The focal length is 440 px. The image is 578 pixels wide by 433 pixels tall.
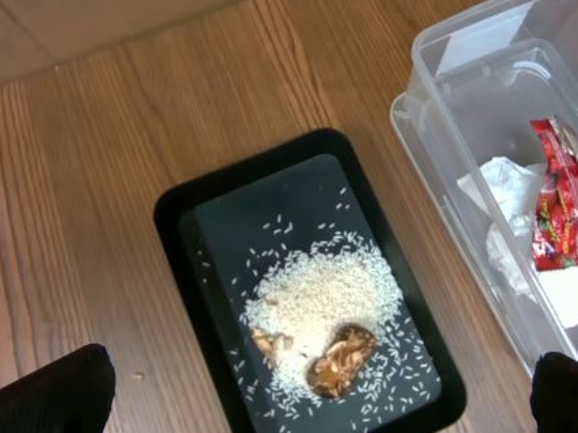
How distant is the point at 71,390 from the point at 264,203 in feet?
1.131

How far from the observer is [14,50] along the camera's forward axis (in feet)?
1.412

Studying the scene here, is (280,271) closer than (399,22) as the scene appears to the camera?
Yes

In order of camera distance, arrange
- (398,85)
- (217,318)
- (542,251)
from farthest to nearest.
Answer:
1. (398,85)
2. (217,318)
3. (542,251)

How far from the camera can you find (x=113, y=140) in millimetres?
451

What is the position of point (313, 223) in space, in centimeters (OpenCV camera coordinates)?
(2.4, 0.7, 41.7)

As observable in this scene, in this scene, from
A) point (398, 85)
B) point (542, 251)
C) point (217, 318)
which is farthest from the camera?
point (398, 85)

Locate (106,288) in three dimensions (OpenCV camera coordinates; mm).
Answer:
(-168, 67, 420)

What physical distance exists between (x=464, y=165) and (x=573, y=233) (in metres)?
0.113

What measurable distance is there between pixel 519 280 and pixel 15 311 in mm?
454

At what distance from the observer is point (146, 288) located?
41.7 centimetres

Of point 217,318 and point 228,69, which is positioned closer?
point 217,318

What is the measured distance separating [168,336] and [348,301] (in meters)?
0.166

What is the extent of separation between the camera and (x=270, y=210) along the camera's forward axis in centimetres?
42.3

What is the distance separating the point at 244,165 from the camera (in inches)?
16.65

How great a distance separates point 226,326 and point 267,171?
150 millimetres

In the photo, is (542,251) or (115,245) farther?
(115,245)

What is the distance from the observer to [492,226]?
0.385 meters

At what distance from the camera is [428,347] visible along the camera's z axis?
38.7cm

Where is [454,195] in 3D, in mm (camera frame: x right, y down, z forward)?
(159, -20, 413)

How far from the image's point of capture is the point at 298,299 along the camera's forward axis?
403 mm

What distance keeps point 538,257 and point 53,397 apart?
0.373 meters

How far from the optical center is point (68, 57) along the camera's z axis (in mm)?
465
